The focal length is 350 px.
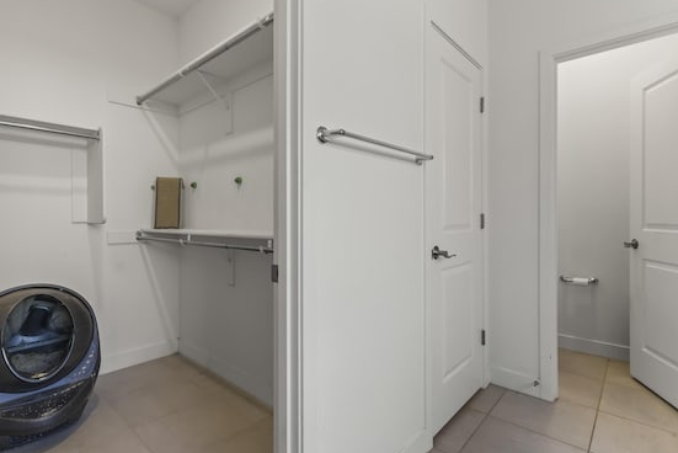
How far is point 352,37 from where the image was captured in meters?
1.27

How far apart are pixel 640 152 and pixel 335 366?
2496 mm

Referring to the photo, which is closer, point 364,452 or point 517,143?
point 364,452

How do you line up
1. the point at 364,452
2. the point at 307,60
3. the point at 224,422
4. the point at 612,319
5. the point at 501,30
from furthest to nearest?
the point at 612,319, the point at 501,30, the point at 224,422, the point at 364,452, the point at 307,60

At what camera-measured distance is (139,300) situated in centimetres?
273

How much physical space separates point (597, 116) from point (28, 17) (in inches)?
164

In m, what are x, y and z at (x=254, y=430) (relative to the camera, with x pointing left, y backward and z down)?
(0.45, -1.87, 1.09)

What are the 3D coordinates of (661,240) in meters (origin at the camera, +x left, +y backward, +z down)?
(-1.95, -2.14, 0.09)

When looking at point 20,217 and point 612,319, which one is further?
point 612,319

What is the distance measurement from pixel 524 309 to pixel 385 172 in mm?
1478

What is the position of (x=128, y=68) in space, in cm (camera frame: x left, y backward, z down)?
(162, -267, -121)

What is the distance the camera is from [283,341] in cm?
111

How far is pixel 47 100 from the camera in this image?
91.5 inches

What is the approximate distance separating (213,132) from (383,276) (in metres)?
1.87

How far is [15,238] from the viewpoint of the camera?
221 cm

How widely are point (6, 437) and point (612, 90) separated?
4.39 metres

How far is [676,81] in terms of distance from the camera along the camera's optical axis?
205cm

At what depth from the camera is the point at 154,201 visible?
278 cm

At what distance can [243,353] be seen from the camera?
2331 mm

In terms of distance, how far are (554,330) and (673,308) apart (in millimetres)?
654

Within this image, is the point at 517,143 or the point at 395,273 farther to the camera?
the point at 517,143

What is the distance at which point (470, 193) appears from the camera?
7.03 ft

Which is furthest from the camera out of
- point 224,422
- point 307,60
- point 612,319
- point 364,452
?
point 612,319
